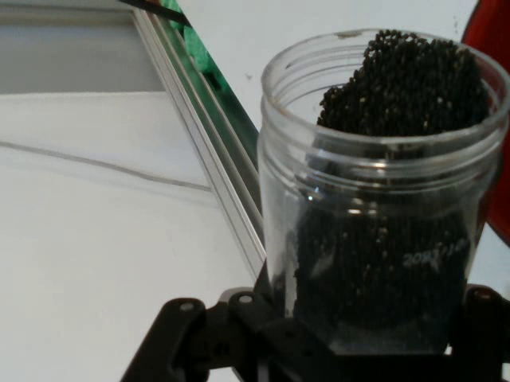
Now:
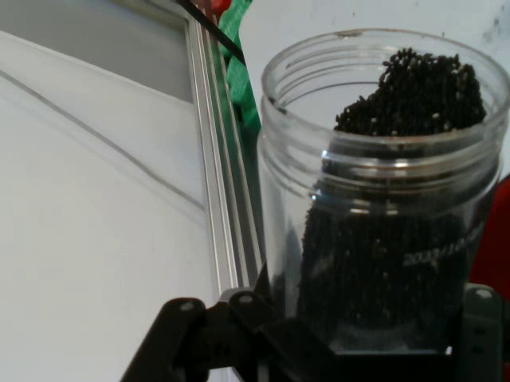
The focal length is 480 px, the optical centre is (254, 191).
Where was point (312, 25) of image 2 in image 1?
out of view
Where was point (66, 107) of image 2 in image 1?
[39, 144]
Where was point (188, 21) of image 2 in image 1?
[133, 12]
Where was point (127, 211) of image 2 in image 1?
[135, 222]
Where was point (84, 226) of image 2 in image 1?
[97, 253]
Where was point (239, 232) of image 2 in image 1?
[251, 201]
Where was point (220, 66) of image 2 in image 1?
[178, 42]
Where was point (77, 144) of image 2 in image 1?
[62, 176]
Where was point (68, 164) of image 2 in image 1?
[59, 199]
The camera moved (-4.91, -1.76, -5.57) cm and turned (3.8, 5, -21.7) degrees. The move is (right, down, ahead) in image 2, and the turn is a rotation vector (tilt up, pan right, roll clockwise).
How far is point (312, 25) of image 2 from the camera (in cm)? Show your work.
Match in image 1: out of view, so can't triangulate
Estimated depth ≈ 62.5 cm
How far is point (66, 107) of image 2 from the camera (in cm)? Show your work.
Match in image 1: (39, 144)
Lens distortion: small
With the camera's turn undone = (39, 144) rotated by (-3.8, -5, 21.7) degrees = (18, 88)
Shift in x = 18 - 66 = -48 px
Pixels from centre = 18 - 254 = -236 px
Depth = (focal length · move right - pixels from centre · move ahead) / shift = (480 · (-4.91) - (-236) · (-5.57)) / (-48) = (-2356.8 - 1314.52) / (-48) = -3671.32 / (-48) = 76.5 cm
